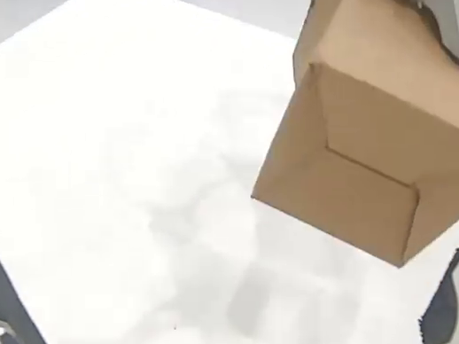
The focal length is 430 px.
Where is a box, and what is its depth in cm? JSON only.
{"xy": [391, 140], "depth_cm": 15.4}
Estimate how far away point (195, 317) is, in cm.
30.3
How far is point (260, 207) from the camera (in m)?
0.393
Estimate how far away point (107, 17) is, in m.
0.575
